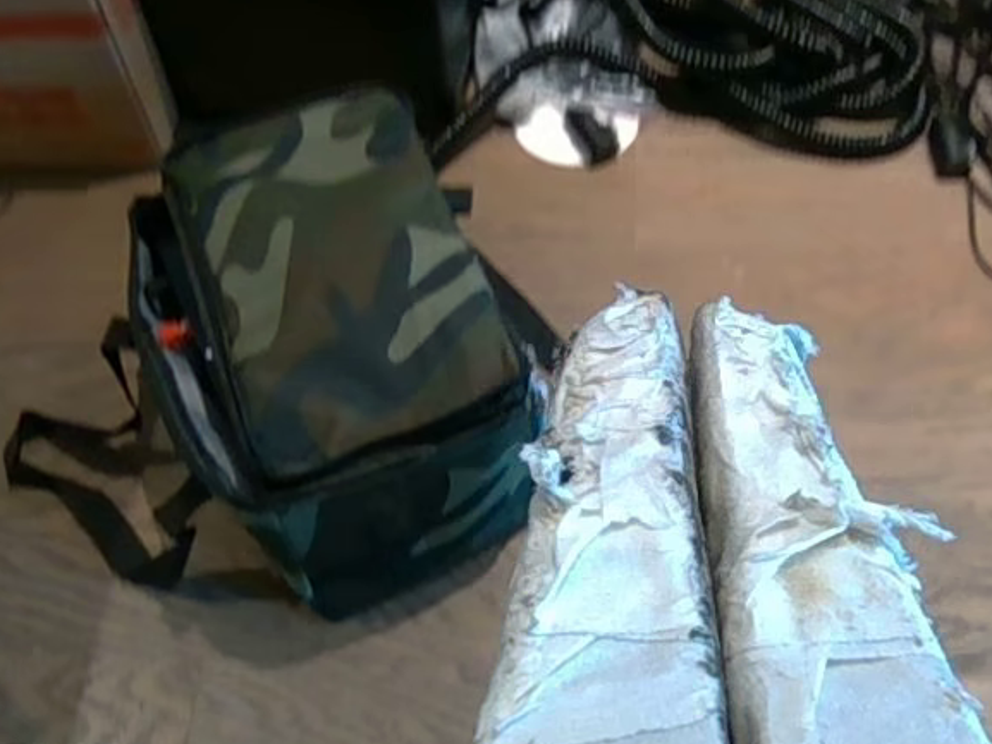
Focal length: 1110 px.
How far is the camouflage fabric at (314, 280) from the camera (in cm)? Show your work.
Actual size: about 17.0 cm
Endpoints: (212, 322), (454, 224)
Size in the image = sqrt((454 - 212)^2 + (322 - 224)^2) = 261 px
Distance from the camera = focal length * actual size / size in the image = 1110 * 17.0 / 261 = 72.3 cm
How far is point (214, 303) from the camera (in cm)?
72.3
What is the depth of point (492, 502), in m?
0.756
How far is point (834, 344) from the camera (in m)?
0.918
